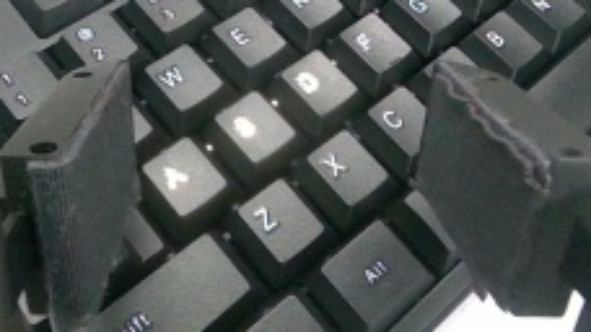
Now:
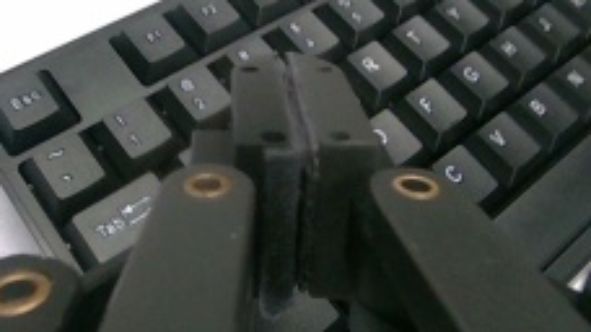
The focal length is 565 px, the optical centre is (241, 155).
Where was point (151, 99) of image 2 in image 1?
[46, 53]
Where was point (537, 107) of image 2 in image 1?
[495, 39]
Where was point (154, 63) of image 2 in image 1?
[48, 12]
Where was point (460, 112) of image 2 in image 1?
[403, 49]
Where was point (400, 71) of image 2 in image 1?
[335, 6]
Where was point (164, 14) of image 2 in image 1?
out of view
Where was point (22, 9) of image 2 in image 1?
out of view
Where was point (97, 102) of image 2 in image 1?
out of view
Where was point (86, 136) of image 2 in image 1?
out of view
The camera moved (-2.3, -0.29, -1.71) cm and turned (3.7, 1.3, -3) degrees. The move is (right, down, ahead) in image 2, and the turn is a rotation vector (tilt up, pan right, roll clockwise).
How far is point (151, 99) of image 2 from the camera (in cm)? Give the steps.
In image 1: (46, 53)
Lens distortion: small
Without the rotation = (46, 53) rotated by (-3.7, -1.3, 3) degrees = (38, 79)
Disparity in x = 38 - 151 = -113 px
Pixels from centre = 38 - 241 = -203 px
Depth = (focal length · move right - pixels from centre · move ahead) / disparity = (565 · (-2.3) - (-203) · (-1.71)) / (-113) = (-1299.5 - 347.13) / (-113) = -1646.63 / (-113) = 14.6 cm
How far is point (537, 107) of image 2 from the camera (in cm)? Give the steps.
In image 1: (495, 39)
Lens distortion: small
Without the rotation = (495, 39) rotated by (-3.7, -1.3, 3) degrees = (482, 90)
Disparity in x = 482 - 537 = -55 px
Pixels from centre = 482 - 241 = 241 px
Depth = (focal length · move right - pixels from centre · move ahead) / disparity = (565 · (-2.3) - 241 · (-1.71)) / (-55) = (-1299.5 - (-412.11)) / (-55) = -887.39 / (-55) = 16.1 cm
